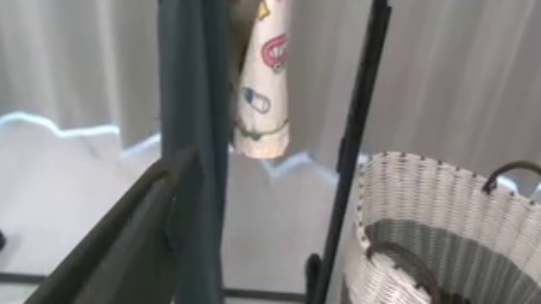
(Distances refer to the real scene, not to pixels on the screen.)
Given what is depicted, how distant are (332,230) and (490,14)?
0.751 meters

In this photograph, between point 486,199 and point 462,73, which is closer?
point 486,199

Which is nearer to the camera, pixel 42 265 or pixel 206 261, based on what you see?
pixel 206 261

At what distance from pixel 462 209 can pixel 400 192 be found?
121mm

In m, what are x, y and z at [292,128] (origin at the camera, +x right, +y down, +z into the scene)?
(0.070, -0.065, 1.570)

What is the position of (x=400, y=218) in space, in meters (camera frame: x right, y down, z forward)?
(0.253, 0.128, 1.053)

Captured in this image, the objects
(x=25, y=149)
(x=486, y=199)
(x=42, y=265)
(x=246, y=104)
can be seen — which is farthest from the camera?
(x=25, y=149)

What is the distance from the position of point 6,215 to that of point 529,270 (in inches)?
46.30

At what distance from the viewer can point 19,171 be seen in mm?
1538

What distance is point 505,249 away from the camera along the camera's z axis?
0.955 metres

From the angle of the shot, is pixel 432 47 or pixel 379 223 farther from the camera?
pixel 432 47

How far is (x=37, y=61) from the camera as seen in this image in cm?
158.8

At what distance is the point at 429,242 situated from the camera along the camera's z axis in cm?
105.5

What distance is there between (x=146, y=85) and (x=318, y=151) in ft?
1.637

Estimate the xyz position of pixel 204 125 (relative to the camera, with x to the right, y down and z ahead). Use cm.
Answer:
(-7.3, -3.1, 68.7)

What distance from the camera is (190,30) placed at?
0.629m

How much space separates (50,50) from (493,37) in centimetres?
113.8

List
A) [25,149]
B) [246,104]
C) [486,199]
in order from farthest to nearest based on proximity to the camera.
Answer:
[25,149], [486,199], [246,104]

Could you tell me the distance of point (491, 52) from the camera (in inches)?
55.64

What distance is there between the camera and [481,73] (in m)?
1.450

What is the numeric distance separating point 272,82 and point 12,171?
1.096m

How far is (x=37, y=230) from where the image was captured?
138.1 centimetres

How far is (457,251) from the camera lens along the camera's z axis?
1031 mm
